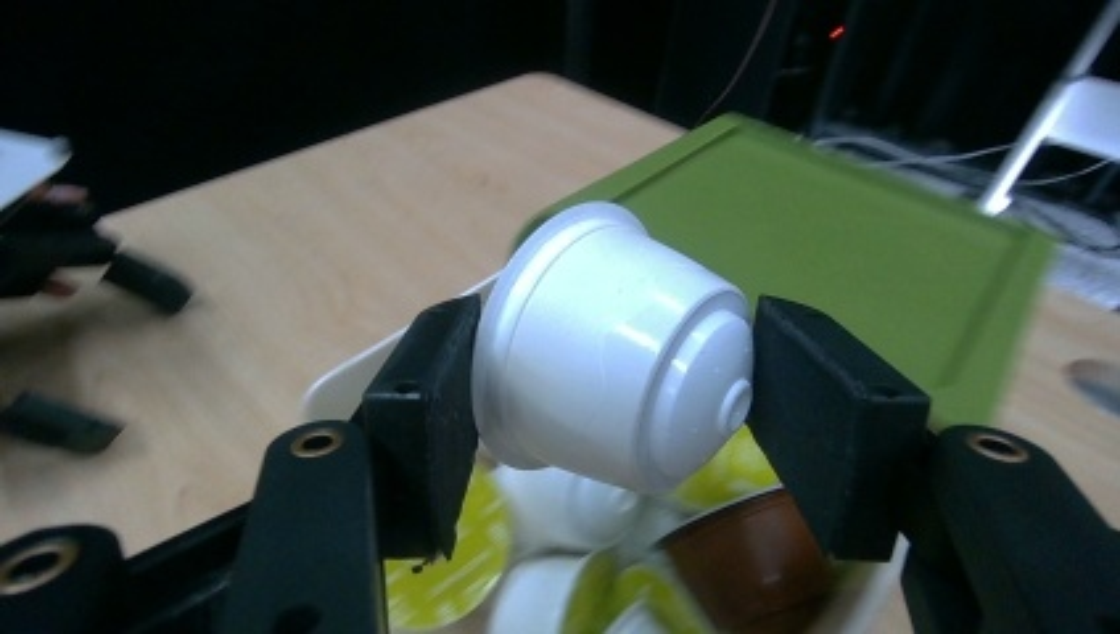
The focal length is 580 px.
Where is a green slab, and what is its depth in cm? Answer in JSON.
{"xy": [822, 233], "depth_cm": 20.6}
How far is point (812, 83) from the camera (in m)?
1.56
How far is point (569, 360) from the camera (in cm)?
8.5
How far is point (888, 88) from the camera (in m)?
1.83
